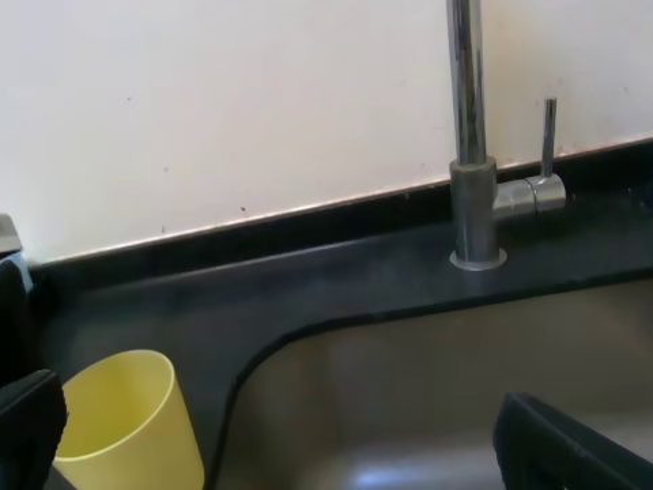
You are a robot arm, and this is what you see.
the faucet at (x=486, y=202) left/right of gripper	right
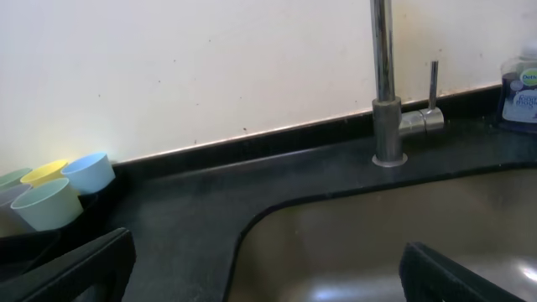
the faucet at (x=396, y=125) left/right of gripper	right
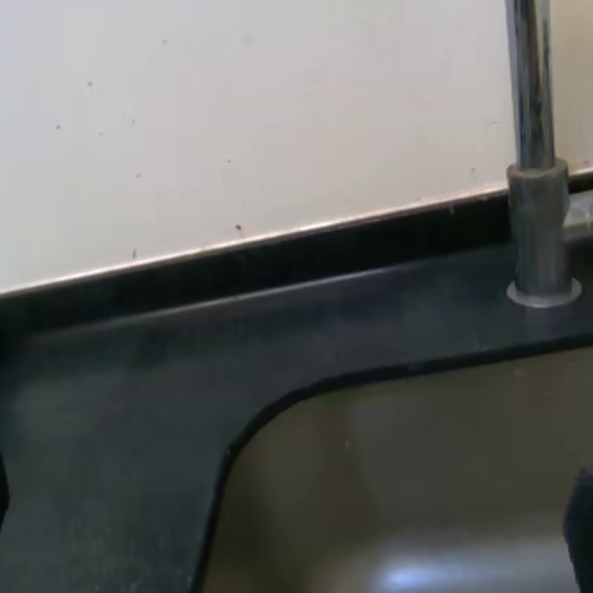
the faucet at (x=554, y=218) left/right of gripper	right
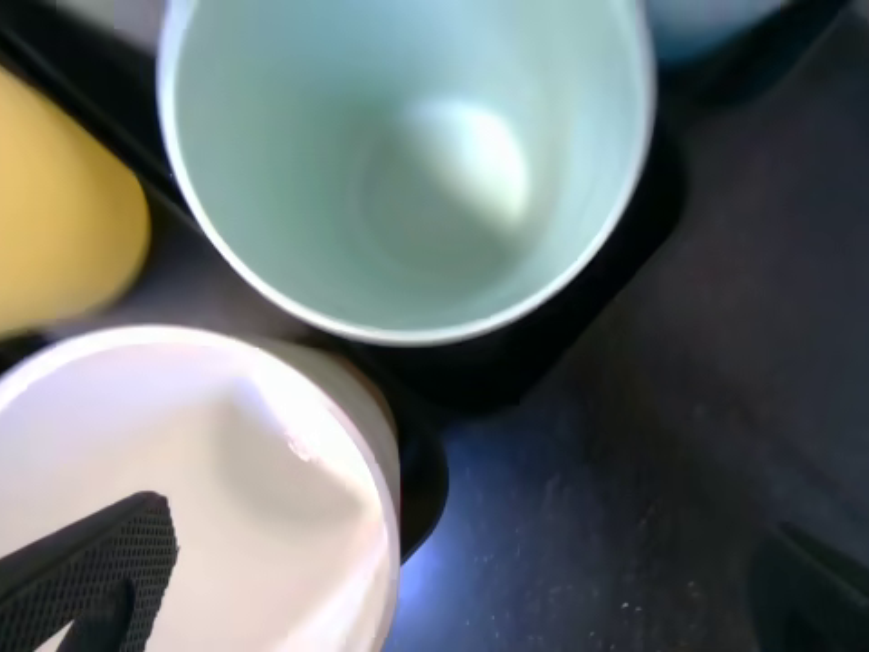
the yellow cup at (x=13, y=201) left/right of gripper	left
